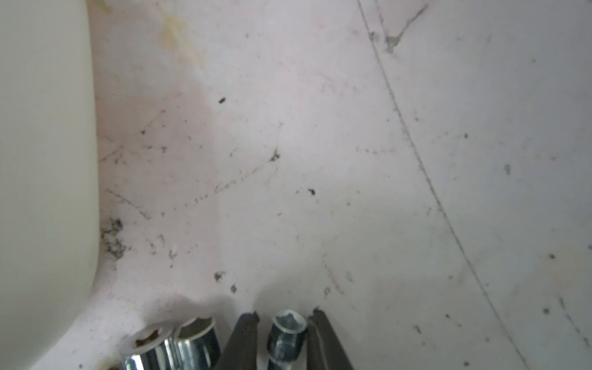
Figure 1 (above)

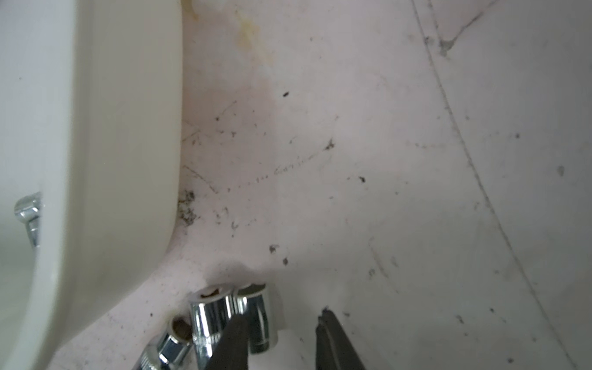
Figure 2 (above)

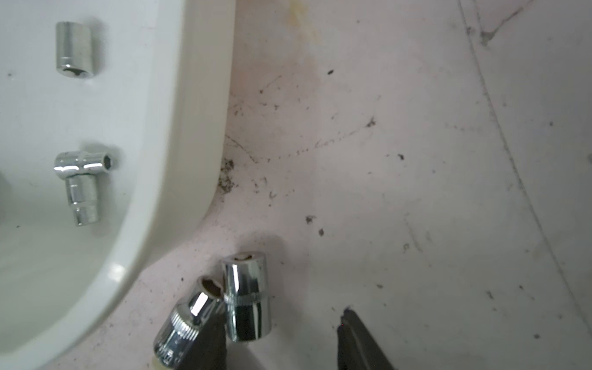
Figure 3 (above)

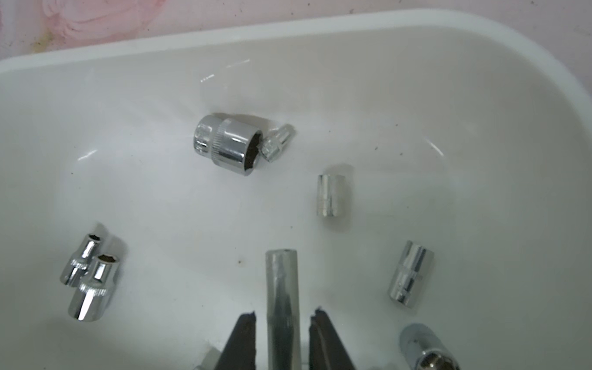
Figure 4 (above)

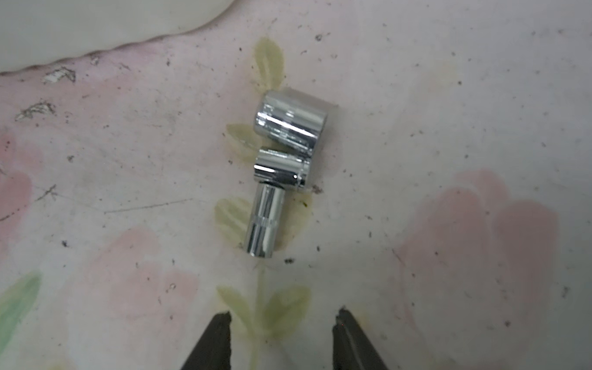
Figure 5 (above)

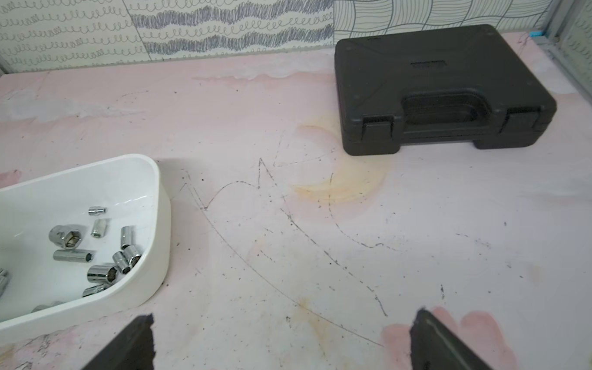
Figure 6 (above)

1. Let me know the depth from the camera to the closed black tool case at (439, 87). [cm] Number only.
37
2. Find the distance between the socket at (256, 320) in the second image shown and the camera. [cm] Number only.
10
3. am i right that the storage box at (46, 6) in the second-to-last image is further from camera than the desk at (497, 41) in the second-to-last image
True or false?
False
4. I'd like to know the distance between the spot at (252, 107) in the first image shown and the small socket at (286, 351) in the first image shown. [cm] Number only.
7
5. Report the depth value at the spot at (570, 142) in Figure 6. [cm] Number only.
38
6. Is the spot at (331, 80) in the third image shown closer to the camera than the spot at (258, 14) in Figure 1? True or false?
False
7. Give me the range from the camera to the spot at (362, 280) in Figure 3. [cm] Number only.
12
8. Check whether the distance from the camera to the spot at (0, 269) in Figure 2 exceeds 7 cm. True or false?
True
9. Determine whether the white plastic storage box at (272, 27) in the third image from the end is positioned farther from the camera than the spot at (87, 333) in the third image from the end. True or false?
False
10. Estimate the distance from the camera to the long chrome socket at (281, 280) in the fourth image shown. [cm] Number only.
9
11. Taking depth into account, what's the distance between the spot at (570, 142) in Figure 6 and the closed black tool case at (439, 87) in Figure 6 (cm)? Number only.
18
